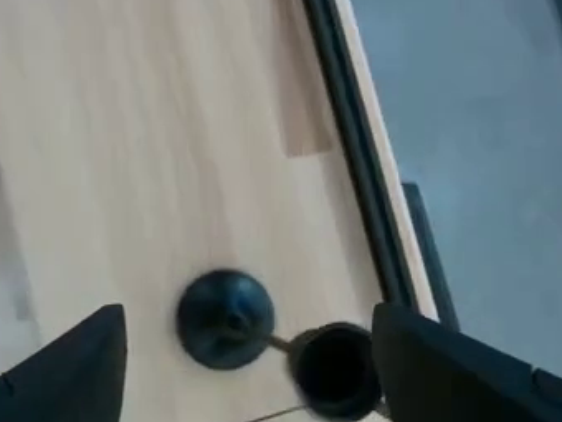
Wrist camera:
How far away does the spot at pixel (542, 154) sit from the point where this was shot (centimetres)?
About 154.6 cm.
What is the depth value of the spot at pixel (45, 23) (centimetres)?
Roughly 36.0 cm.
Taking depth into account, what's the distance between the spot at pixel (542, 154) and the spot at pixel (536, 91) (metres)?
That's roughly 0.173 m.
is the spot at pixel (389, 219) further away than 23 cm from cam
Yes
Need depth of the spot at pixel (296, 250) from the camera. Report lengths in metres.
0.388 m, roughly.
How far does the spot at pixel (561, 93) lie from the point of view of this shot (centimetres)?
That's 158.7 cm.
